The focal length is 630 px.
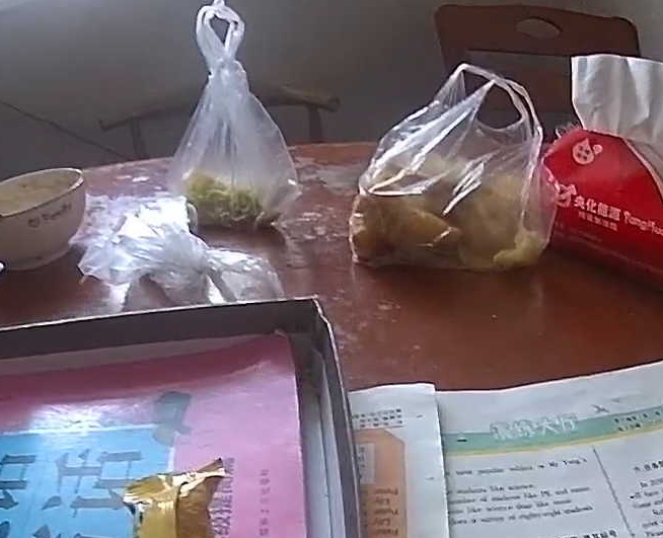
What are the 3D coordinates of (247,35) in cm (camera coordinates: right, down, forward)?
(-14.2, -48.7, 123.0)

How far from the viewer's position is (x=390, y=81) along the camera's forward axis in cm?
129.5

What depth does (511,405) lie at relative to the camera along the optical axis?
0.963 feet

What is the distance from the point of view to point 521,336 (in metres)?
0.348

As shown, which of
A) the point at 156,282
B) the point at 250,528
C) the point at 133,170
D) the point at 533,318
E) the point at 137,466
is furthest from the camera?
the point at 133,170

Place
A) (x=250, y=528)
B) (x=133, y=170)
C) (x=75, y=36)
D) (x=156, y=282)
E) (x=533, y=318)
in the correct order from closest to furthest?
(x=250, y=528) → (x=533, y=318) → (x=156, y=282) → (x=133, y=170) → (x=75, y=36)

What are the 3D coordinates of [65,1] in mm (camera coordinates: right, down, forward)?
(-501, -589, 1144)

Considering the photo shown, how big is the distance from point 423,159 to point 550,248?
116 millimetres

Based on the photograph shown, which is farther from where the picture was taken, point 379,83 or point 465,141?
point 379,83

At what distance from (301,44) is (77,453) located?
113.9 cm

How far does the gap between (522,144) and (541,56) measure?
812 mm

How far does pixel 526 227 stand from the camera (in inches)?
15.96

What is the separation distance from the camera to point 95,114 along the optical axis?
1.254 m

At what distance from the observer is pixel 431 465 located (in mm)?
254

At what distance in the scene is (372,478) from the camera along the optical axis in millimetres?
251

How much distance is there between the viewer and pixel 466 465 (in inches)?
10.20

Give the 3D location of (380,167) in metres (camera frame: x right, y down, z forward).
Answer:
(0.036, -0.071, 0.432)

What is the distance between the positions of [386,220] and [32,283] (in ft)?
0.887

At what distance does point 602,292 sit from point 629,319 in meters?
0.033

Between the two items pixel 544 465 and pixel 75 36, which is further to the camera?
pixel 75 36

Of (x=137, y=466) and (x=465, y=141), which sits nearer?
(x=137, y=466)

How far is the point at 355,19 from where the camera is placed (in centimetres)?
123.6

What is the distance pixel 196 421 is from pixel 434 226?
0.210 metres
